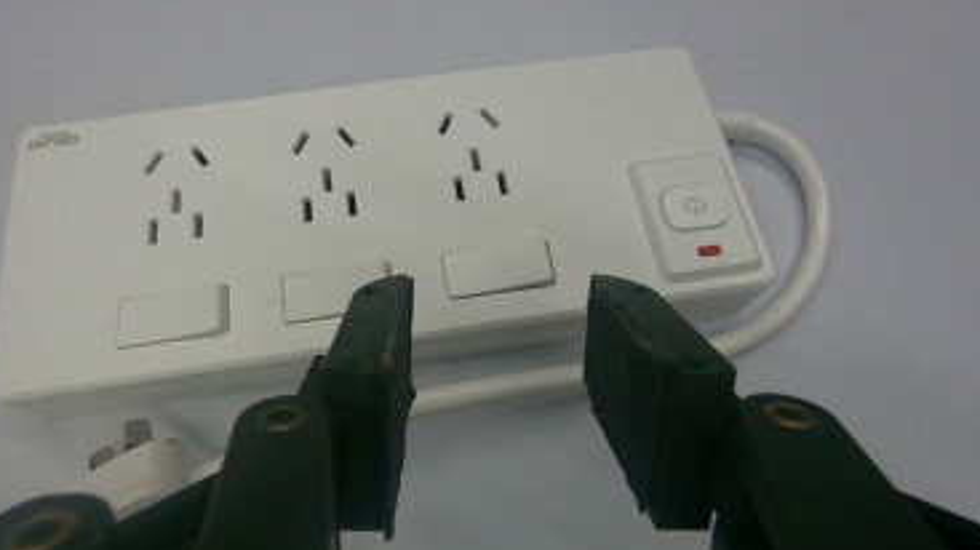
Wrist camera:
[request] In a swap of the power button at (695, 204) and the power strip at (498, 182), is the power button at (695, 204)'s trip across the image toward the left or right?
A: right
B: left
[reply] B
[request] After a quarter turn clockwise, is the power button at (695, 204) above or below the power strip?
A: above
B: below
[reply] B
